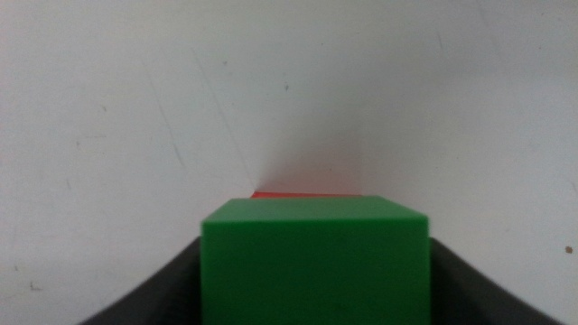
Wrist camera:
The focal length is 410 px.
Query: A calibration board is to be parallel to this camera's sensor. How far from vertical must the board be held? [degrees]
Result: 88
